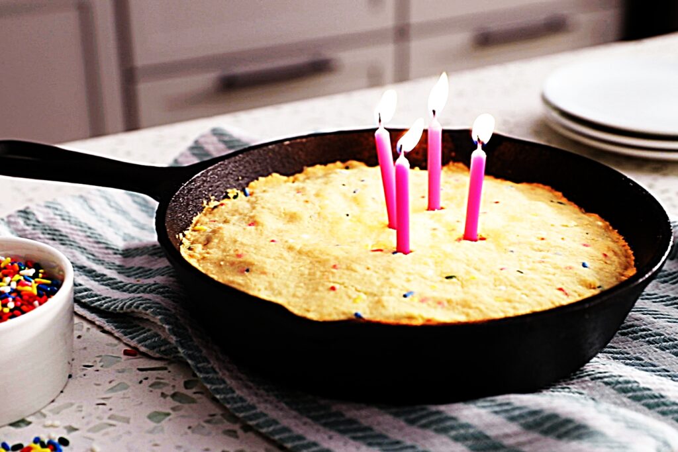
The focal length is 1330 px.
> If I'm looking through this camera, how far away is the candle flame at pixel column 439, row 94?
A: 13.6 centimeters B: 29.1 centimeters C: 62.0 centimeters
C
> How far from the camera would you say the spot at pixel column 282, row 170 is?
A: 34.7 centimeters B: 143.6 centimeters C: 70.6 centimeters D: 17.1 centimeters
C
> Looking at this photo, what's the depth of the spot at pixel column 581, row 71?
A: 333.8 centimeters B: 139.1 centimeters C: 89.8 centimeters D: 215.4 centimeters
C
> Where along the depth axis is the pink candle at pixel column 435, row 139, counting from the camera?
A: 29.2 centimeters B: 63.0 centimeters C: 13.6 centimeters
B
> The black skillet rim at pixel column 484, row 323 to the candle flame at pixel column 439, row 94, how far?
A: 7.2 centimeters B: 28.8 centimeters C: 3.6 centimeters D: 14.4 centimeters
D
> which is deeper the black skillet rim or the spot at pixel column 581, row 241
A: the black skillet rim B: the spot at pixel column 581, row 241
B
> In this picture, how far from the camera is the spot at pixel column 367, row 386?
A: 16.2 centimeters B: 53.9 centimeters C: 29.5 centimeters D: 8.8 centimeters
B
